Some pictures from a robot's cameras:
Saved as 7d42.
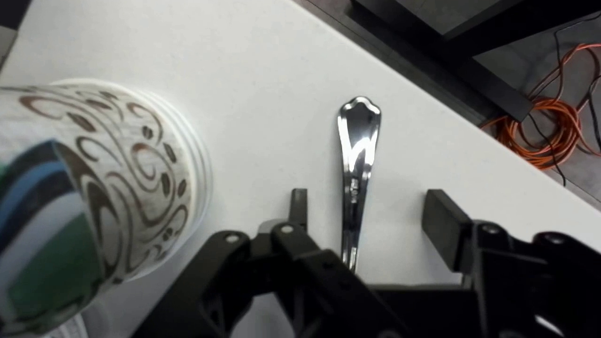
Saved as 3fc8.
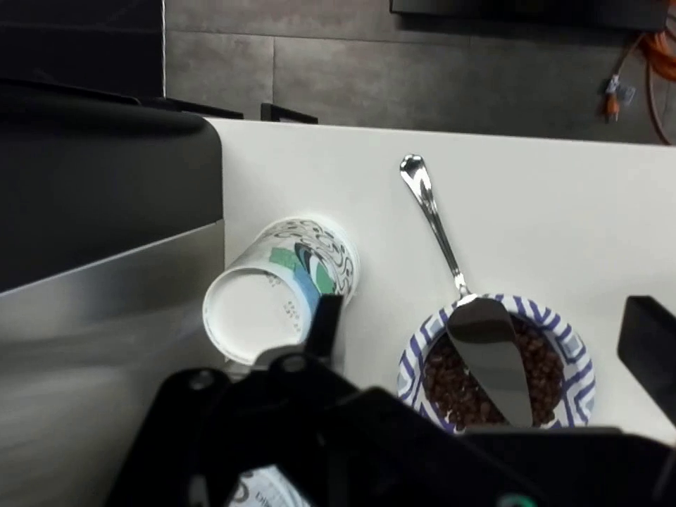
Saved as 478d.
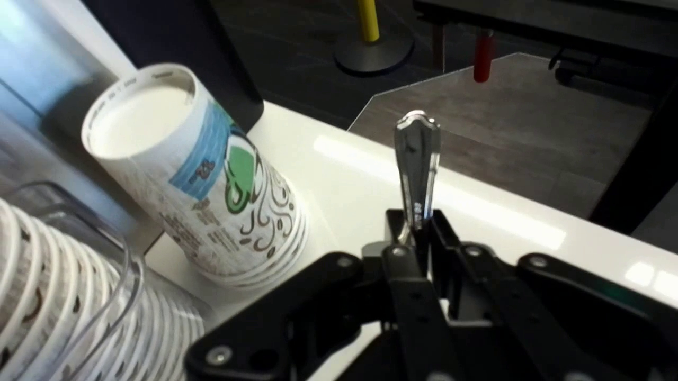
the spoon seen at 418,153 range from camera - 162 millimetres
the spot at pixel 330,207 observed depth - 295 millimetres
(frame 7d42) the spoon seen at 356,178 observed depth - 168 millimetres
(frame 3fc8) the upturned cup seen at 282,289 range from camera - 303 millimetres
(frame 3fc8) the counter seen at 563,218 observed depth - 393 millimetres
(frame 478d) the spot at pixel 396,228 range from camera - 149 millimetres
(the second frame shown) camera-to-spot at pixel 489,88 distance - 1191 millimetres
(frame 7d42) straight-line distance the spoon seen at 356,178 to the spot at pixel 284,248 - 68 millimetres
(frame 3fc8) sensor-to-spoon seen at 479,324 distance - 375 millimetres
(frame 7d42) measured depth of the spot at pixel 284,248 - 112 millimetres
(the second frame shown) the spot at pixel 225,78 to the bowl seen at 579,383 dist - 1164 millimetres
